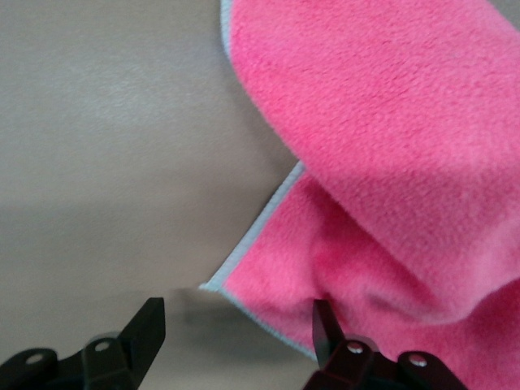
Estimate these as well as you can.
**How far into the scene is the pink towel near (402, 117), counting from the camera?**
about 12.8 cm

